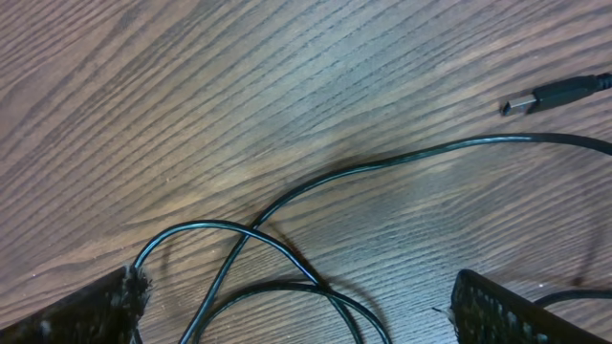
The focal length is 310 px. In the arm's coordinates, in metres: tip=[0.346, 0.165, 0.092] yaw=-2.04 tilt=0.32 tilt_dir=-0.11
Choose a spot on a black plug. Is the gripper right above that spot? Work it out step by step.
Black plug: pixel (561, 92)
Spot straight below the gripper: (322, 206)
Gap right in the picture: about 0.126 m
Gap up in the picture: about 0.067 m
Picture right, in the arm's axes = (cos(yaw), sin(yaw)) = (cos(-2.04), sin(-2.04)) = (-0.452, -0.892)
Picture up, in the arm's axes = (-sin(yaw), cos(yaw)) = (0.892, -0.452)
Move = gap right * picture right + gap up * picture up = 0.126 * (-0.452, -0.892) + 0.067 * (0.892, -0.452) = (0.003, -0.143) m
Target = tip + move = (0.346, 0.165) + (0.003, -0.143) = (0.349, 0.022) m
Length of the move = sqrt(0.003^2 + (-0.143)^2) = 0.143 m
Lined up (within 0.02 m)? 0.143 >= 0.02, so no
